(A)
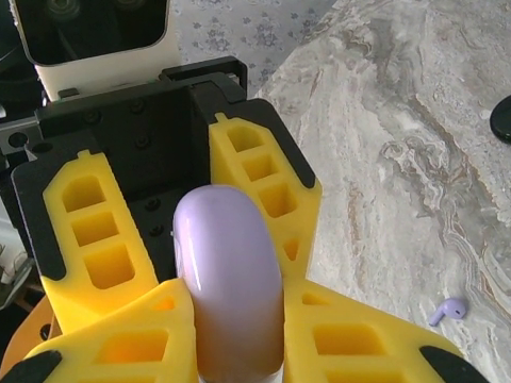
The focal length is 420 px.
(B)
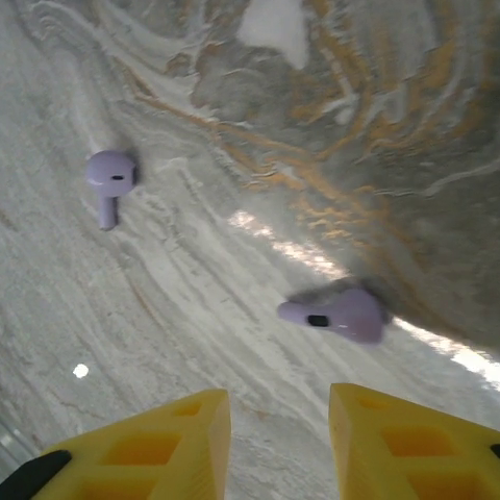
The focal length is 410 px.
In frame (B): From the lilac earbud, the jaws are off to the right as seen in the photo.
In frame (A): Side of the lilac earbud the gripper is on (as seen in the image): left
